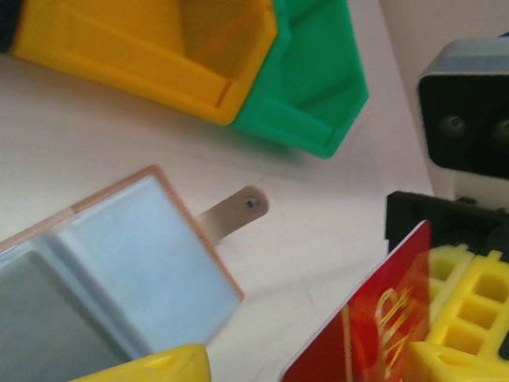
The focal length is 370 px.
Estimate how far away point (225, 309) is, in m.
0.225
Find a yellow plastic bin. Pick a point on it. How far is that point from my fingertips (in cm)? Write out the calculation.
Where the fingertips would meet: pixel (306, 361), depth: about 9.4 cm
Yellow plastic bin: pixel (204, 51), depth: about 25.0 cm
Forward = object depth - fingertip depth = 25.0 - 9.4 = 15.6 cm
Right of the fingertips: about -6.7 cm
Down from the fingertips: about -15.3 cm
Total distance = sqrt(forward^2 + right^2 + down^2) = sqrt(15.6^2 + (-6.7)^2 + (-15.3)^2) = 22.9 cm
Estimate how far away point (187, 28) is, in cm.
26.3
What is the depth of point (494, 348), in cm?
10.4
